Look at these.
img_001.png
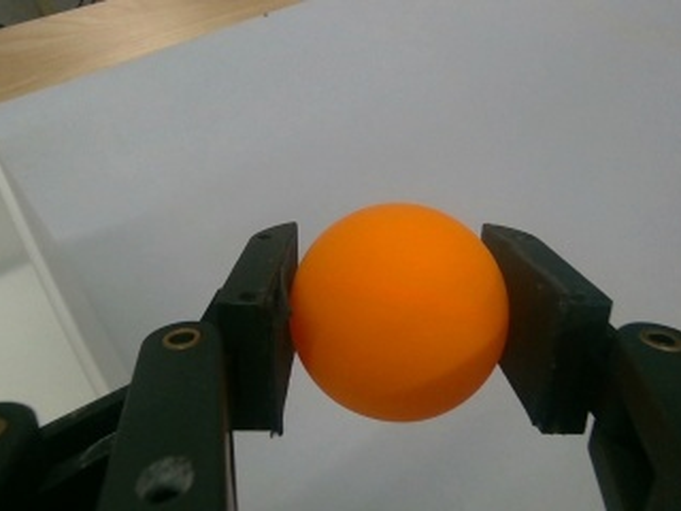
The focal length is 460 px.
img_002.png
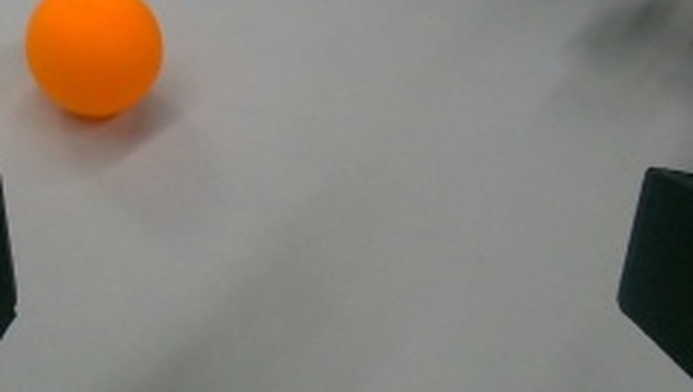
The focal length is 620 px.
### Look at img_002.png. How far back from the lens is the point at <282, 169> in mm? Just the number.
195

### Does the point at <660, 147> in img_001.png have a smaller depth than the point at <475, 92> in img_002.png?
No.

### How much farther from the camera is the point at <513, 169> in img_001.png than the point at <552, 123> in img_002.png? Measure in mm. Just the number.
51

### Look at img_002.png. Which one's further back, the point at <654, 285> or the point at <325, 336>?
point at <325, 336>

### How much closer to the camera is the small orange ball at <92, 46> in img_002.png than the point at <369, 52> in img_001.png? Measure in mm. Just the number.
179

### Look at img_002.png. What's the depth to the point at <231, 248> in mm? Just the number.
173

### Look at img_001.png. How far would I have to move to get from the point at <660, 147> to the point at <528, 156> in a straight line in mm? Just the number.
102

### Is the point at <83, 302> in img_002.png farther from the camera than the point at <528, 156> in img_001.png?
No.

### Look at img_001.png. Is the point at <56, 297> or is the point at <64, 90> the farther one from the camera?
point at <64, 90>

